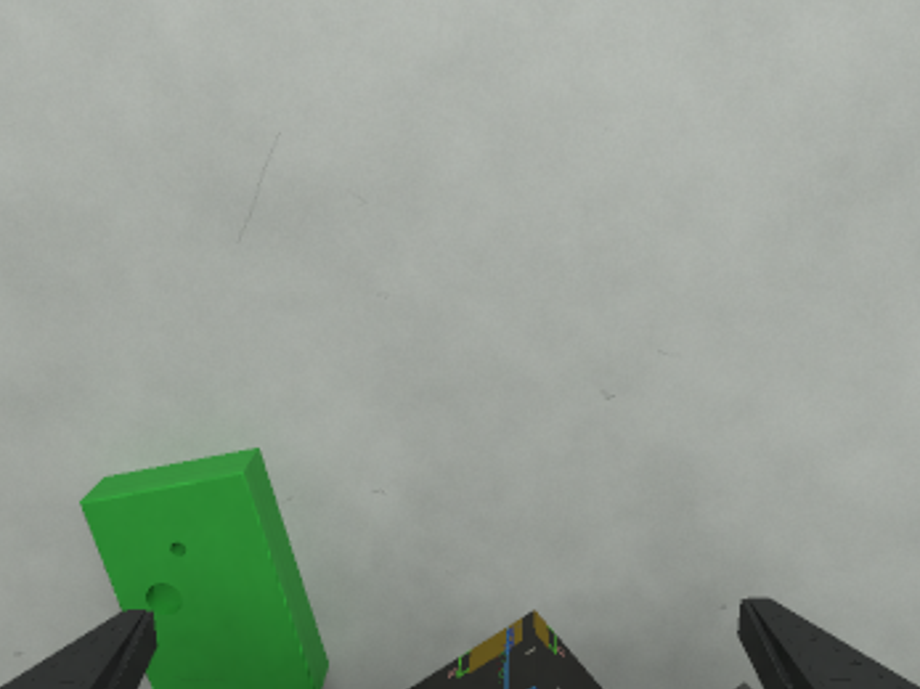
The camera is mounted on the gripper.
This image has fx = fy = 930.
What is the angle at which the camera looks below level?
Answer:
approx. 71°
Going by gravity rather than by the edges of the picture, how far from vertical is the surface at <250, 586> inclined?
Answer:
approx. 90°
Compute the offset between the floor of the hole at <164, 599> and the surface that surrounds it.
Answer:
approx. 0.4 centimetres
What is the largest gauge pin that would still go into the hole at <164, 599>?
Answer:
approx. 0.9 centimetres
